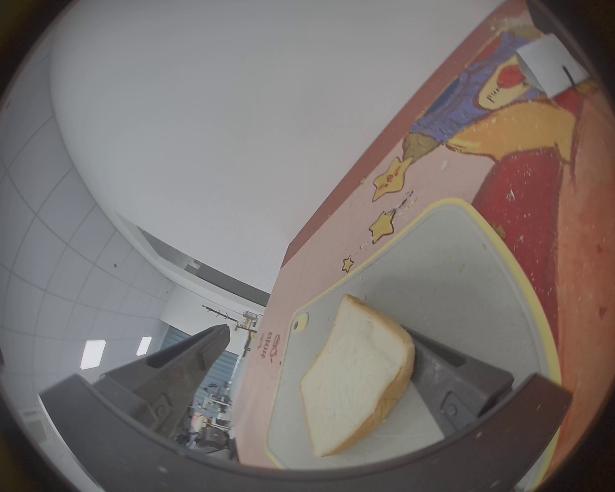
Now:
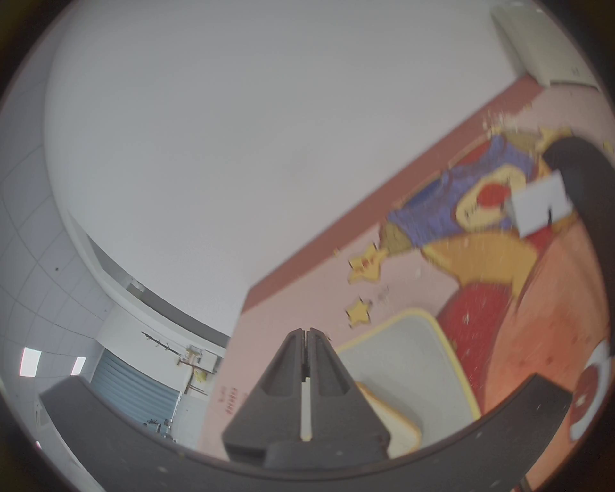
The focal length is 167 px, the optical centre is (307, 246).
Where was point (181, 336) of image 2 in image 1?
[238, 304]
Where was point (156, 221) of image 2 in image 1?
[195, 193]
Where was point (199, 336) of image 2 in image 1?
[253, 302]
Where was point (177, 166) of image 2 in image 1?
[202, 135]
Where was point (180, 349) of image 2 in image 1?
[237, 316]
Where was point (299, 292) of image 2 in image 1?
[328, 229]
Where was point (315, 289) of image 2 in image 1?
[342, 220]
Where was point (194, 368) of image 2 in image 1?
[251, 332]
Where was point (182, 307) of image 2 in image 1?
[233, 273]
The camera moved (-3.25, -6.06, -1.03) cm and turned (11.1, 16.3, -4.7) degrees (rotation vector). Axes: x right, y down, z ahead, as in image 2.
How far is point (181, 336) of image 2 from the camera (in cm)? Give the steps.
In image 1: (238, 304)
Lens distortion: too large to triangulate
Depth by eye ≈ 191.6 cm
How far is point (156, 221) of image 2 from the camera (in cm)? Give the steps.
In image 1: (195, 193)
Lens distortion: too large to triangulate
Depth by eye ≈ 45.0 cm
